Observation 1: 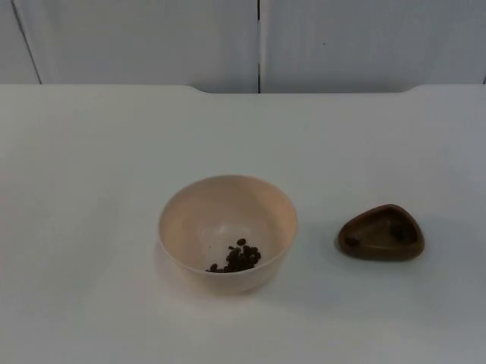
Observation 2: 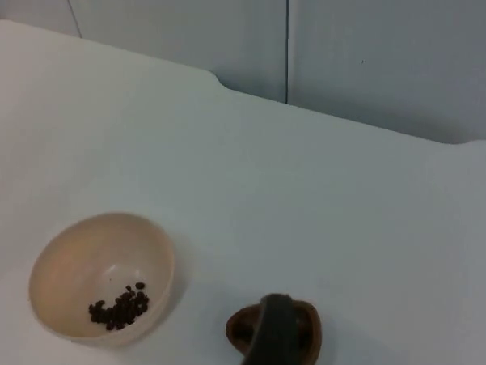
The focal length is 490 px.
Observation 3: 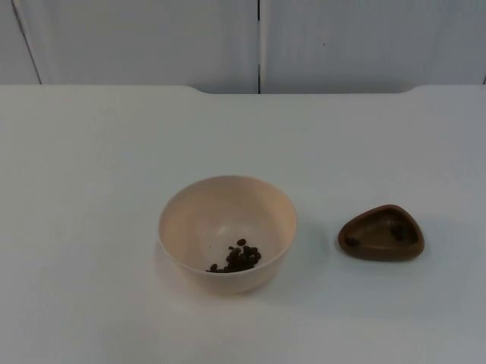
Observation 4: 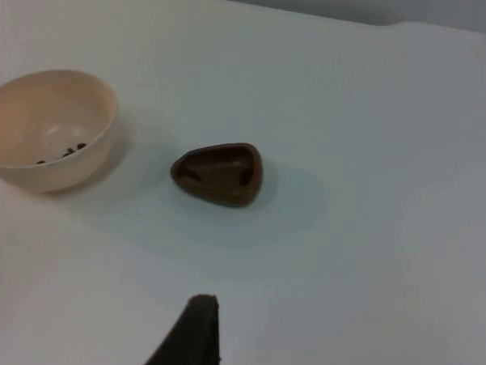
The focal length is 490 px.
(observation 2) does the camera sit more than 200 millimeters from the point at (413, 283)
Yes
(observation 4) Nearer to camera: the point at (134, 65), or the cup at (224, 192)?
The cup at (224, 192)
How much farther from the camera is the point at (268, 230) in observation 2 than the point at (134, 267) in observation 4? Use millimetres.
145 millimeters
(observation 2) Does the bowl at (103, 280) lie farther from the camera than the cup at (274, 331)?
Yes
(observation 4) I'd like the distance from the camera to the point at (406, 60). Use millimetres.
656 millimeters
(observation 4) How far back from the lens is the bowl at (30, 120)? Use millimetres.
546 millimeters
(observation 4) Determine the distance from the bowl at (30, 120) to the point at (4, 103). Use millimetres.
32 millimeters
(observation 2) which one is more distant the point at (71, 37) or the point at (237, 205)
The point at (71, 37)
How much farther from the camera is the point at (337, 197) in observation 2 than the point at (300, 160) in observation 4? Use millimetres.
86 millimeters
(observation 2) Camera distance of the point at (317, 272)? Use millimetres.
552 millimeters
